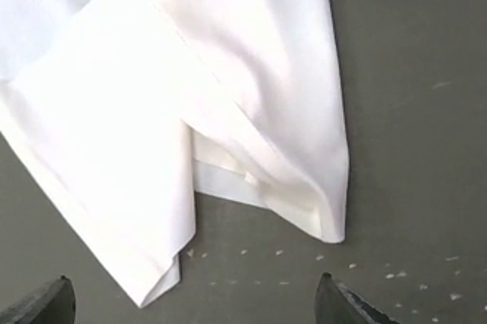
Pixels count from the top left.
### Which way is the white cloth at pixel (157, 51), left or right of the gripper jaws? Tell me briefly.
Left, no doubt.

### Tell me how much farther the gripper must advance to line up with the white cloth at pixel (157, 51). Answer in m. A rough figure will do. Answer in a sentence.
That'd be 0.13 m.

